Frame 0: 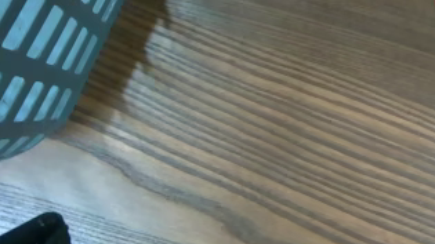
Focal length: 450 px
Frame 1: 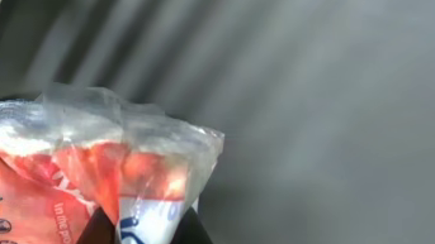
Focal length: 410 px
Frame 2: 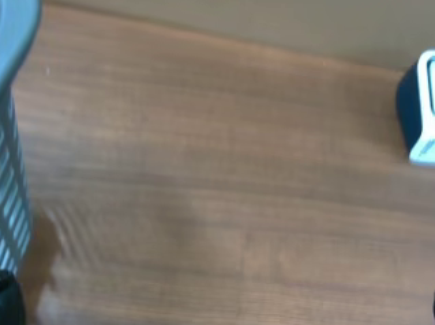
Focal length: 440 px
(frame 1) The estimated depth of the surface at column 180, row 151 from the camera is 0.091 meters.
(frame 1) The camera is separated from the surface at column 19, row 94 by 0.111 meters.
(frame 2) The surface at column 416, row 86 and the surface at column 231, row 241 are 0.297 meters apart.
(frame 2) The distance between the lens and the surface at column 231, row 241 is 0.470 meters.
